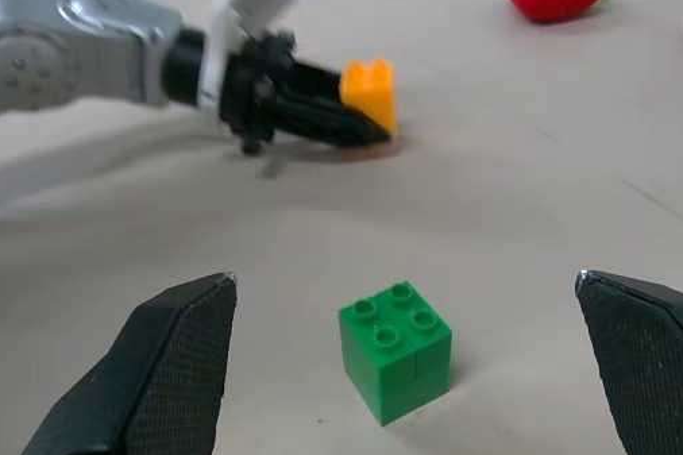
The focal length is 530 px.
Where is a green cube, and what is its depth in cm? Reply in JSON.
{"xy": [397, 340], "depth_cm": 18.2}
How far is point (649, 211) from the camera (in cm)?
28.5
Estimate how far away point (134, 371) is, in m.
0.065
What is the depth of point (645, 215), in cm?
28.3
